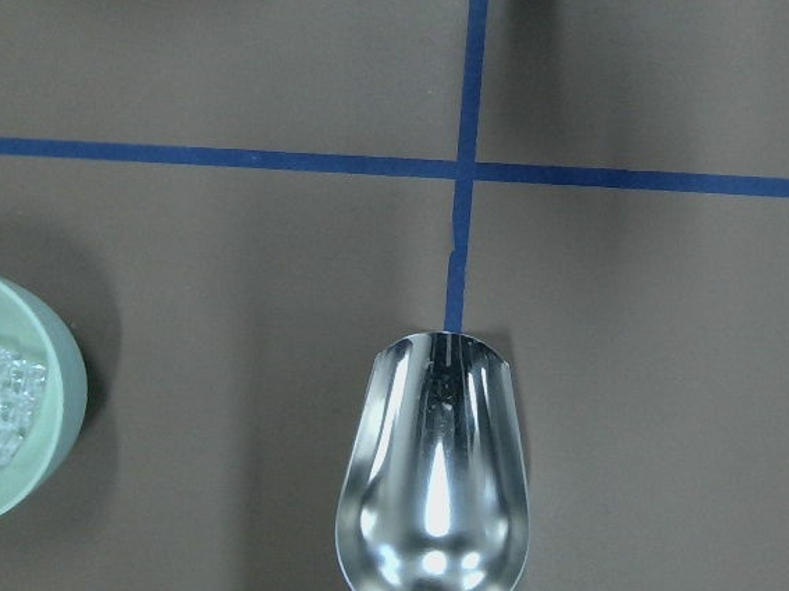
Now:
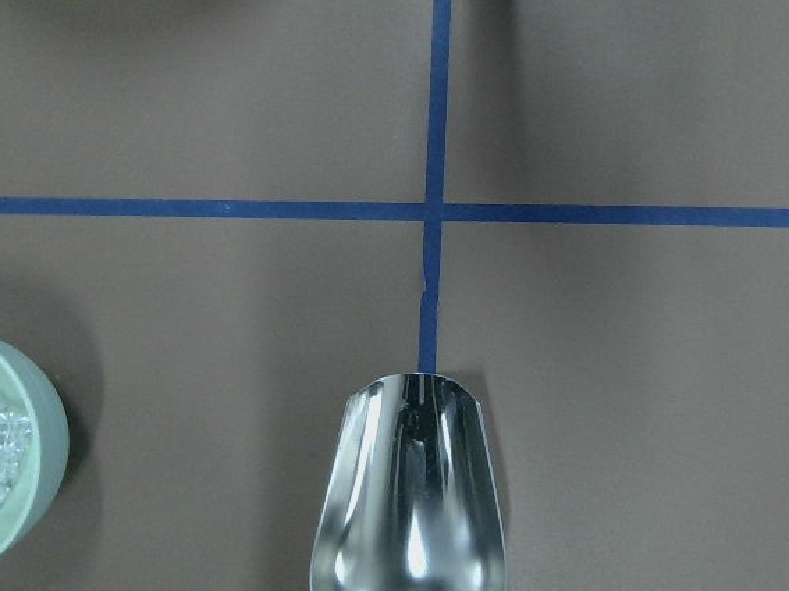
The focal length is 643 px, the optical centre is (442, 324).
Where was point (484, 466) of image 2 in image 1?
[509, 426]
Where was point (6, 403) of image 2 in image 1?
[18, 350]
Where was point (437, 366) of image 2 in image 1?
[463, 325]
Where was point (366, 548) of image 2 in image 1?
[390, 504]
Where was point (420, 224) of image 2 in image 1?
[451, 182]
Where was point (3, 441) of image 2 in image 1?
[17, 389]
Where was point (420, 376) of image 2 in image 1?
[448, 335]
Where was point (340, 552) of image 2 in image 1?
[365, 507]
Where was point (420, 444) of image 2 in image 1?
[447, 403]
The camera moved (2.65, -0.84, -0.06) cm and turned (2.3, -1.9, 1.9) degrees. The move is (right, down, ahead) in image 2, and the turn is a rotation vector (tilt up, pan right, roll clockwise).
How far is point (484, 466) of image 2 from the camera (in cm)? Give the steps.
Same point in image 1: (509, 426)
Lens distortion: small
Corrected for the turn = (509, 426) rotated by (-2.3, 1.9, -1.9) degrees = (535, 450)
Parallax in x = 535 - 484 = 51 px
Pixels from centre = 535 - 442 = 93 px
Depth = (focal length * move right - pixels from centre * move ahead) / parallax = (643 * 2.65 - 93 * (-0.06)) / 51 = (1703.95 - (-5.58)) / 51 = 1709.53 / 51 = 33.5 cm
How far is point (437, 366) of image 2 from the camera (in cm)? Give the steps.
Same point in image 1: (463, 325)
Lens distortion: small
Corrected for the turn = (463, 325) rotated by (-2.3, 1.9, -1.9) degrees = (485, 350)
Parallax in x = 485 - 437 = 48 px
Pixels from centre = 485 - 442 = 43 px
Depth = (focal length * move right - pixels from centre * move ahead) / parallax = (643 * 2.65 - 43 * (-0.06)) / 48 = (1703.95 - (-2.58)) / 48 = 1706.53 / 48 = 35.6 cm
